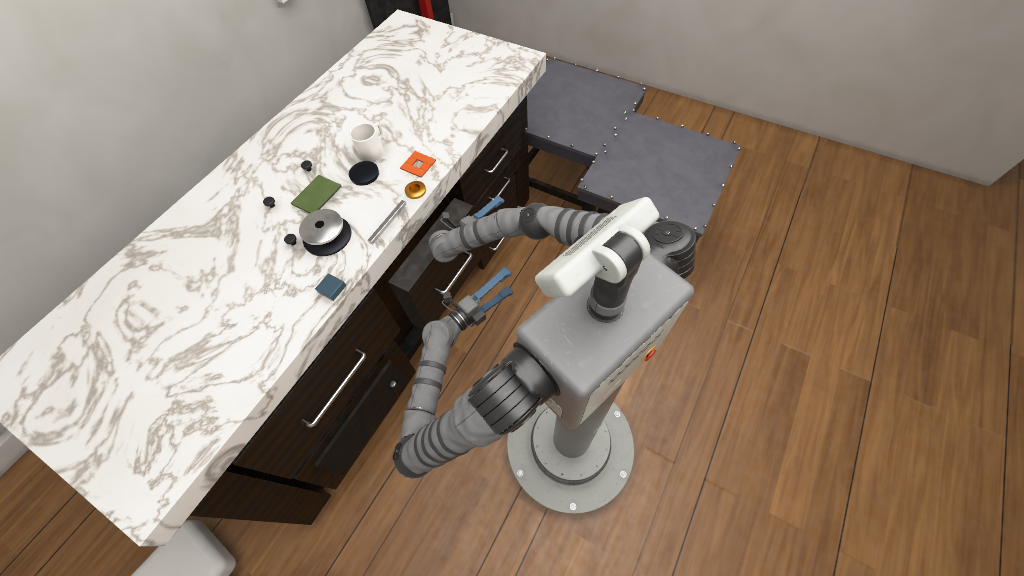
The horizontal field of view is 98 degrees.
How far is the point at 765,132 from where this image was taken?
283.0 cm

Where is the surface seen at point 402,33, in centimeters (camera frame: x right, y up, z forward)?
(-46.9, 109.0, 192.7)

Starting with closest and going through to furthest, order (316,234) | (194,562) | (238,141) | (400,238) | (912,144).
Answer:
1. (316,234)
2. (400,238)
3. (194,562)
4. (238,141)
5. (912,144)

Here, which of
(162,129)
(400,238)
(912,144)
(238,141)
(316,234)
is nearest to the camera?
(316,234)

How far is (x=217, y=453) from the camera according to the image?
1.103 metres

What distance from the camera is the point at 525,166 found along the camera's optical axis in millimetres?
2318

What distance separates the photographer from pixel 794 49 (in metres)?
2.488

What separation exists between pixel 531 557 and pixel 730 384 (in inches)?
45.24

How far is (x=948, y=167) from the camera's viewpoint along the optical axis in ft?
8.416

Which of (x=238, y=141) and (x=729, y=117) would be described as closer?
(x=238, y=141)

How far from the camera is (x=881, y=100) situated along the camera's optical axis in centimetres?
247.1

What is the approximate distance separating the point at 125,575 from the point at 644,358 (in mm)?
2246

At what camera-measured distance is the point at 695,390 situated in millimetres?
2056

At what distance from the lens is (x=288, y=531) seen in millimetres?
1852

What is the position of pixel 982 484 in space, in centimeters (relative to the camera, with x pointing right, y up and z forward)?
(189.6, -79.2, 181.4)

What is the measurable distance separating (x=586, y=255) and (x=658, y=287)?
24.9 centimetres

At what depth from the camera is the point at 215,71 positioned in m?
2.148

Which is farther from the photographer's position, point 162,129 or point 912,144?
point 912,144

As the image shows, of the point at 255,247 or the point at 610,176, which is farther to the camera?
the point at 610,176

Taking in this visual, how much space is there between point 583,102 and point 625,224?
67.92 inches

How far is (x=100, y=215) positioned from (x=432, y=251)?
169.4 centimetres

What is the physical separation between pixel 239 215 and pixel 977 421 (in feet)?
9.956

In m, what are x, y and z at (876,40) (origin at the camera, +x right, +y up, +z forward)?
(1.843, 1.251, 2.275)
